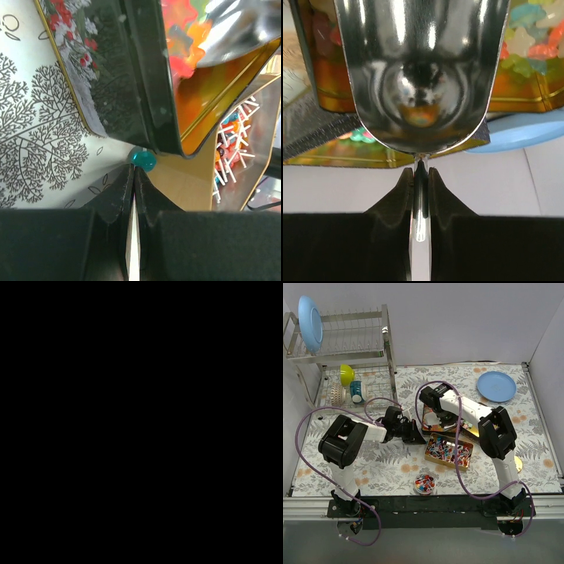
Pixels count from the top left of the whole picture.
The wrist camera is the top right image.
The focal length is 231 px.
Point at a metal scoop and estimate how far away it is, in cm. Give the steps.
Location: (421, 70)
Edges: (349, 77), (494, 77)
Apparent span = 494 - 349 = 145 px
True span ≈ 6.1 cm
Depth = focal length × true span / apparent span = 231 × 6.1 / 145 = 9.7 cm
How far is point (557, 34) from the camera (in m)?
0.149
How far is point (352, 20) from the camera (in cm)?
8.1
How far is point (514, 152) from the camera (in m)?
0.667
